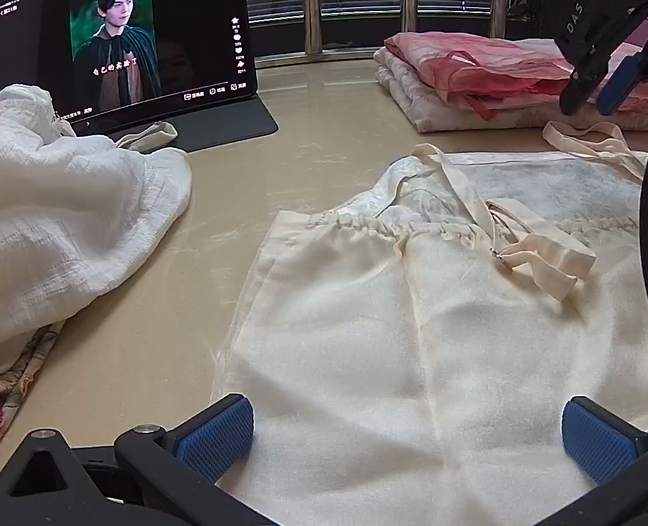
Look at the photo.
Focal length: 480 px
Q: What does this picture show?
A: A gripper with blue pads is over a cream fabric item with straps on a beige tabletop, with other folded or bunched cloth and a lit screen nearby.
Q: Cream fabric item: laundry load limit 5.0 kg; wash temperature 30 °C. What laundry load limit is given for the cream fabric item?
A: The laundry load limit given is 5.0 kg.
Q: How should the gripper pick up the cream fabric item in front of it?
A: Pinch a fold of the cloth gently and lift slowly so the straps don't snag.
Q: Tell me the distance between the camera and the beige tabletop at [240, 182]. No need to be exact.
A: roughly 31 centimetres
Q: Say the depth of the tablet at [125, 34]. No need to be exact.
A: roughly 43 centimetres
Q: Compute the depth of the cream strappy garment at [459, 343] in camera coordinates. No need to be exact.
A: roughly 18 centimetres
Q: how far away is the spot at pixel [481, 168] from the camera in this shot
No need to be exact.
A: roughly 29 centimetres
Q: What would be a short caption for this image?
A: Gripper above cream fabric on a table
